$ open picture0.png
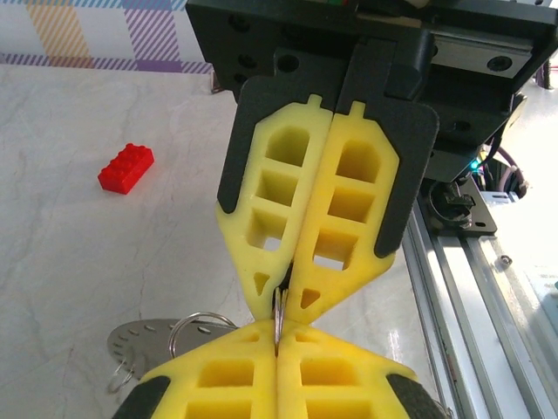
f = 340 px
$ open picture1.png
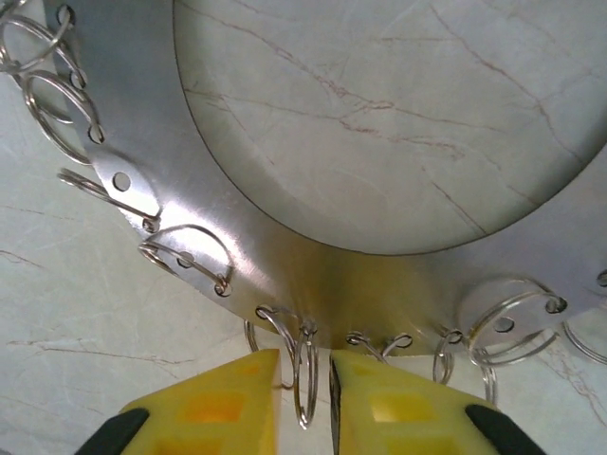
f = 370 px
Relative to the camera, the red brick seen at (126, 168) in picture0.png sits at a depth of 38.1cm.
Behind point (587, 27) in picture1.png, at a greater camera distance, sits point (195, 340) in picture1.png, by 4.2cm.
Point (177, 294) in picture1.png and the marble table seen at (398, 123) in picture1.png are 7.2cm apart.
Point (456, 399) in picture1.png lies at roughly 6.6cm from the camera.
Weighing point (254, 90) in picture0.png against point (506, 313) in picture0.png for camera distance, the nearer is point (254, 90) in picture0.png.
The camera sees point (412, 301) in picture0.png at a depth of 30.0cm.
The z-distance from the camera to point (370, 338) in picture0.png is 27.5cm.
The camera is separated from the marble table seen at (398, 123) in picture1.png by 7.7cm.
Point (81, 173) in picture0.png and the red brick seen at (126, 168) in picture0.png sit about 6.8cm from each other.
